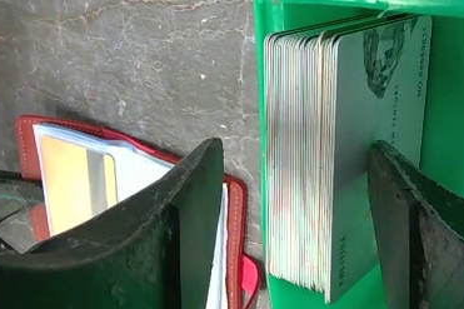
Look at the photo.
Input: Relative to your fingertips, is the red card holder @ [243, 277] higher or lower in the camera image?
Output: lower
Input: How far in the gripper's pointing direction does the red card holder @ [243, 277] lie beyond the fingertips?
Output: 0.007 metres
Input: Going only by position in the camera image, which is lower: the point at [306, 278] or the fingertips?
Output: the point at [306, 278]
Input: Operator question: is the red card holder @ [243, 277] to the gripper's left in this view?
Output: yep
